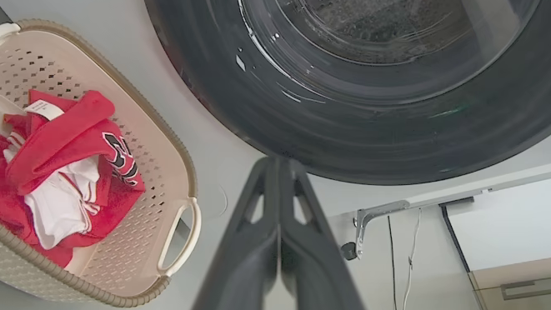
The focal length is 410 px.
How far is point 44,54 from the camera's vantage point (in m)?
0.414

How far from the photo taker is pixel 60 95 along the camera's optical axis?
436mm

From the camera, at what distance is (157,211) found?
1.591 ft

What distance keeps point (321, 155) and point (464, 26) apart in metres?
0.207

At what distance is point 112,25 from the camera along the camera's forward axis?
448mm

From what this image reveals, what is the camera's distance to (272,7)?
1.398ft

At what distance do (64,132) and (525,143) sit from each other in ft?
1.501

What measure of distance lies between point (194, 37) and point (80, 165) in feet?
0.569

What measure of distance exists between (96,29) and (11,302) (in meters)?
0.310

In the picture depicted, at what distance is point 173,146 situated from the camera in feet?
1.636

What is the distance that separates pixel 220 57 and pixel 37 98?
193 mm

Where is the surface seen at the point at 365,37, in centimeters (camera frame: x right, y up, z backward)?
(10.2, 13.2, -44.9)

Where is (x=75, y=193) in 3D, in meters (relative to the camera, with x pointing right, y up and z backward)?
(-0.196, -0.038, -0.405)

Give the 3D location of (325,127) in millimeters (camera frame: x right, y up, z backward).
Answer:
(57, 30, -454)

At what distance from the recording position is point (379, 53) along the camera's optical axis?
453 mm

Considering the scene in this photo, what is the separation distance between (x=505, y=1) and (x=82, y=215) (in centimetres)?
47.4

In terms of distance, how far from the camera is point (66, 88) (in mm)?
436

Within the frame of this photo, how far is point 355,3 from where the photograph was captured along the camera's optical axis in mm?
434
